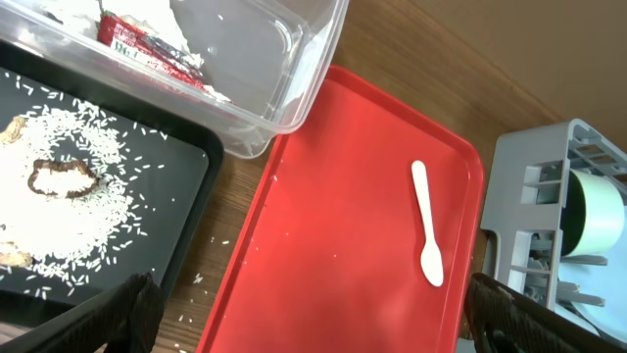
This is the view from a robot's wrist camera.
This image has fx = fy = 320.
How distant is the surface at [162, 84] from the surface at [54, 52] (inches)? Approximately 3.7 inches.
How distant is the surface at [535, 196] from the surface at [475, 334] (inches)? Approximately 15.9 inches.
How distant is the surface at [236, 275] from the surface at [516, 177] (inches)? Approximately 15.5 inches.
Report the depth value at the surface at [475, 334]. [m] Its depth is about 0.089 meters.
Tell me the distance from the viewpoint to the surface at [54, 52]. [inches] The depth is 9.4 inches.
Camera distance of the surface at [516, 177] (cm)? Its depth is about 44.2 centimeters.
